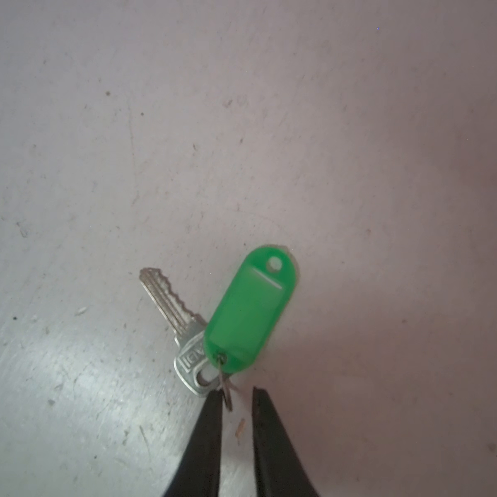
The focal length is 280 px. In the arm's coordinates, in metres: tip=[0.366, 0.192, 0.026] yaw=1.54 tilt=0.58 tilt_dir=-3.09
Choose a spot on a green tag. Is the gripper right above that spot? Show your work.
Green tag: pixel (249, 314)
Where the gripper would land: (239, 387)
Error right in the image ≈ 0.004 m
Error up in the image ≈ 0.028 m
Image right, in the arm's axes = (cos(yaw), sin(yaw)) = (cos(1.54), sin(1.54)) = (0.031, 1.000)
Image up, in the arm's axes = (-sin(yaw), cos(yaw)) = (-1.000, 0.031)
Move = error right × image right + error up × image up = 0.004 × (0.031, 1.000) + 0.028 × (-1.000, 0.031) = (-0.028, 0.005) m
Target = tip + move = (0.366, 0.192) + (-0.028, 0.005) = (0.338, 0.197) m
Length of the move = √((-0.028)² + 0.005²) = 0.028 m
Lined up (within 0.02 m)? 0.028 ≥ 0.02, so no
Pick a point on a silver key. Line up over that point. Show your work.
Silver key: pixel (171, 305)
Where the gripper would land: (239, 387)
Error right in the image ≈ -0.029 m
Error up in the image ≈ 0.030 m
Image right, in the arm's axes = (cos(yaw), sin(yaw)) = (cos(1.54), sin(1.54)) = (0.031, 1.000)
Image up, in the arm's axes = (-sin(yaw), cos(yaw)) = (-1.000, 0.031)
Move = error right × image right + error up × image up = -0.029 × (0.031, 1.000) + 0.030 × (-1.000, 0.031) = (-0.031, -0.028) m
Target = tip + move = (0.366, 0.192) + (-0.031, -0.028) = (0.335, 0.164) m
Length of the move = √((-0.031)² + (-0.028)²) = 0.042 m
Lined up before moving (within 0.02 m)? 0.042 ≥ 0.02, so no
